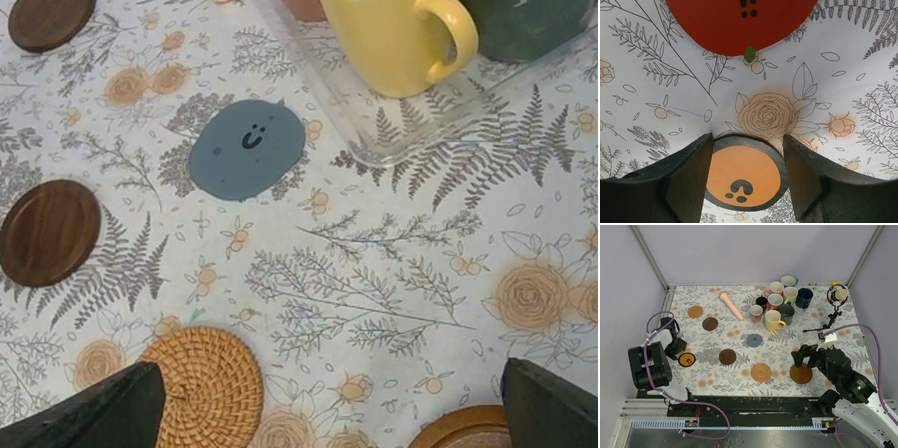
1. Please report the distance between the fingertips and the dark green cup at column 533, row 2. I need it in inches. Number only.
11.7
